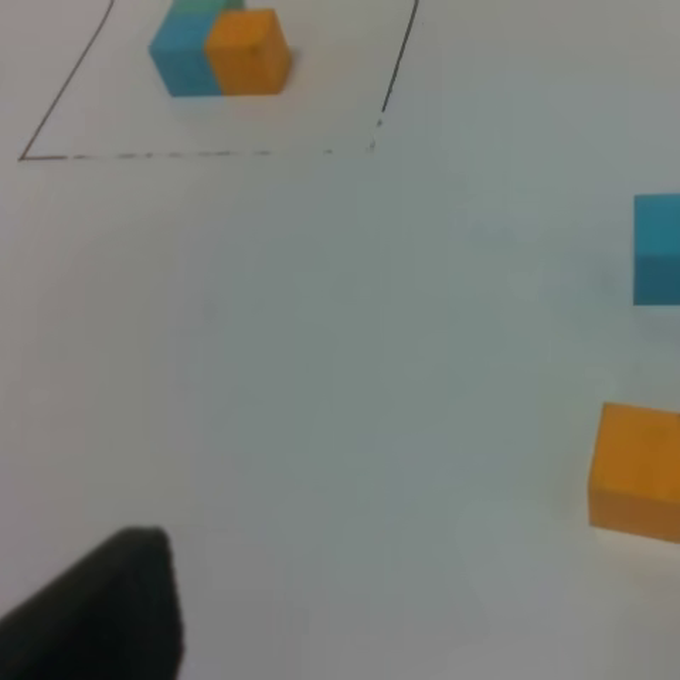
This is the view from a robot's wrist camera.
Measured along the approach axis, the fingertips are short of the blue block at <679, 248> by 11.7 inches.
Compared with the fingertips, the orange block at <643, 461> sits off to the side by 3.0 inches right.
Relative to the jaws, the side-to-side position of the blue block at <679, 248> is 4.3 inches right.
